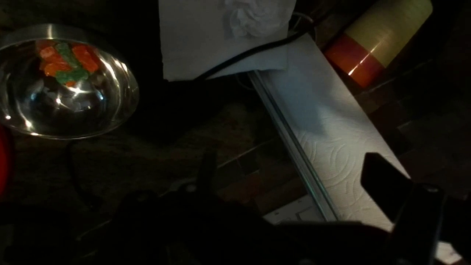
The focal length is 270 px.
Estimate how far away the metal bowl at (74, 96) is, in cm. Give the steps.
Actual size ≈ 10.7 cm
Opposite edges: (69, 26), (69, 139)
Apparent size = 139 - 26 = 113 px
Distance from the camera = focal length · actual size / apparent size = 270 · 10.7 / 113 = 25.6 cm
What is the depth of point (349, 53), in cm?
34.8
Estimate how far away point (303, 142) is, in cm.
25.4
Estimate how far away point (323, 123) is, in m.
0.259
